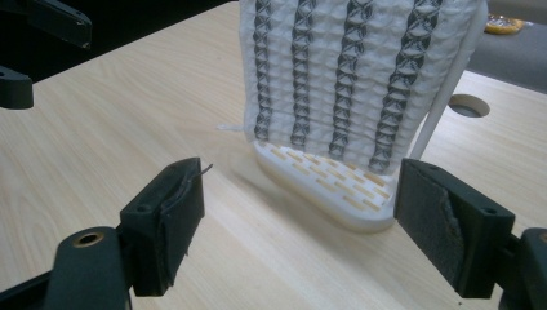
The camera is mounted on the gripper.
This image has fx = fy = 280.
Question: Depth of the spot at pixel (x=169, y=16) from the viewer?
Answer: Approx. 111.7 cm.

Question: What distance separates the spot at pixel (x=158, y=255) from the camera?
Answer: Approx. 6.6 cm.

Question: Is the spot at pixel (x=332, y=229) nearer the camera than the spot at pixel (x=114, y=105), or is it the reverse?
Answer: The spot at pixel (x=332, y=229).

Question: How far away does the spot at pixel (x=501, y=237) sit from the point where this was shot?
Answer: Approx. 6.5 cm.

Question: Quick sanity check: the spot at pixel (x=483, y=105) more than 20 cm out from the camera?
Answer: Yes.

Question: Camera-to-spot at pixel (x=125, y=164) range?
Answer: Approx. 32.6 cm.

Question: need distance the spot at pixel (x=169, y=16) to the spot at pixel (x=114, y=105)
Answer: Approx. 88.2 cm.

